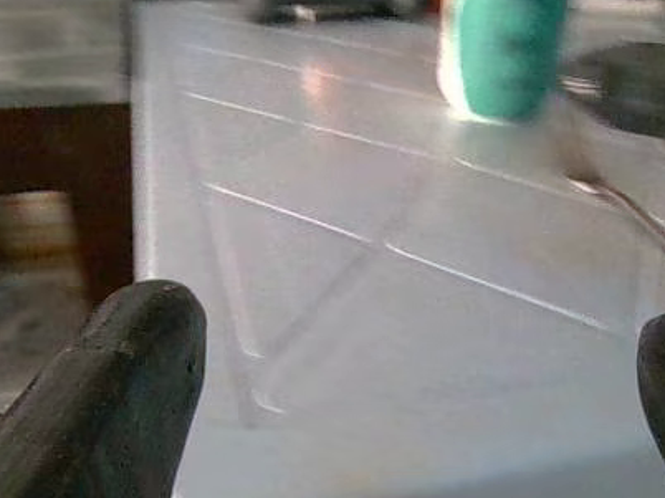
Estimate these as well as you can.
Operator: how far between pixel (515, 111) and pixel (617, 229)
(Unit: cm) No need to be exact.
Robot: That's roughly 15 cm.
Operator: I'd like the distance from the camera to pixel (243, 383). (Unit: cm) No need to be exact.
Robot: Roughly 20 cm.
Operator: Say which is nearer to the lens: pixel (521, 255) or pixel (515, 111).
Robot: Pixel (521, 255), it seems.
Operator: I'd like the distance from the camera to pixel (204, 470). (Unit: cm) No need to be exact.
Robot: Roughly 17 cm from the viewpoint.
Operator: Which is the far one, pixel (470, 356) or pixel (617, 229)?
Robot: Pixel (617, 229), I'd say.
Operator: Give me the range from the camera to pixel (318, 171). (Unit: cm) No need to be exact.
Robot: The camera is 34 cm from pixel (318, 171).
